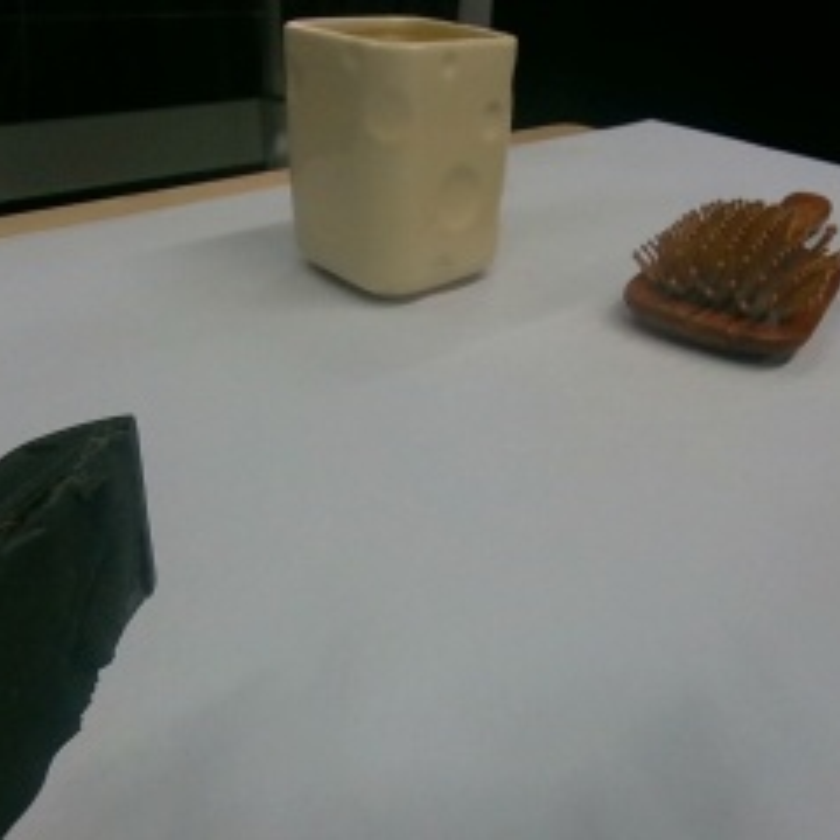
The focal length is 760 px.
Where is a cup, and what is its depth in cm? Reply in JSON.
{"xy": [397, 78], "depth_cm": 30.0}
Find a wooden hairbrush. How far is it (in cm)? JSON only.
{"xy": [733, 288], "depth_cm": 33.1}
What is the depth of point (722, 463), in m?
0.26
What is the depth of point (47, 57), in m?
1.53
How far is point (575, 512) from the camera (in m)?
0.24
